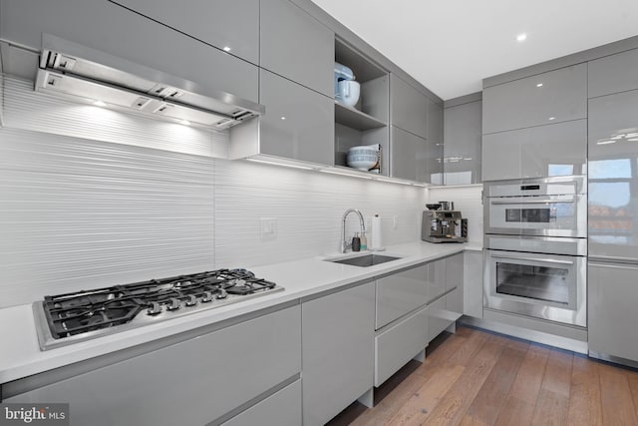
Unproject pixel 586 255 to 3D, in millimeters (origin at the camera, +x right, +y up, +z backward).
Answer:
(2155, -345, -2338)

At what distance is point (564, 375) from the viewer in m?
2.13

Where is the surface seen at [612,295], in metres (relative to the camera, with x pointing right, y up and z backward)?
(2.25, -0.63, -2.23)

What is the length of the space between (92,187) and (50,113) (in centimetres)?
30

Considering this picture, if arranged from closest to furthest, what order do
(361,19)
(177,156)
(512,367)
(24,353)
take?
(24,353), (177,156), (361,19), (512,367)

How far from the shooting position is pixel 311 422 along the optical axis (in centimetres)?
135

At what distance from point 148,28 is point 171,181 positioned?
24.9 inches

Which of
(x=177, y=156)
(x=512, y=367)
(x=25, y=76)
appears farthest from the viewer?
(x=512, y=367)

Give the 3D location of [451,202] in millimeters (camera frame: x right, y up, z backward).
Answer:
(1536, 128, -3377)

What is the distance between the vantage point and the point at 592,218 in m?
2.29

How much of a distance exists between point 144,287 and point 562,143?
317cm

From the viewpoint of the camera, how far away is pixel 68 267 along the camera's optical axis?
113cm

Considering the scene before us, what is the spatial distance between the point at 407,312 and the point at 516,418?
31.9 inches

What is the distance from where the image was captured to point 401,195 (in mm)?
3133

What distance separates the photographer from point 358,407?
1.78 metres

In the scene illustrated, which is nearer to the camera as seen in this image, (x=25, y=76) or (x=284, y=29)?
(x=25, y=76)

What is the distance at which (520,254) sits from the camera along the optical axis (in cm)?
266

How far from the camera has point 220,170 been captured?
5.28ft

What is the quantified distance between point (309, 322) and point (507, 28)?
235 cm

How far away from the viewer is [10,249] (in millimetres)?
1020

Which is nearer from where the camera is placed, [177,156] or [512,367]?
[177,156]

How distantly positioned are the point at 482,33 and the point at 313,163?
5.21 ft
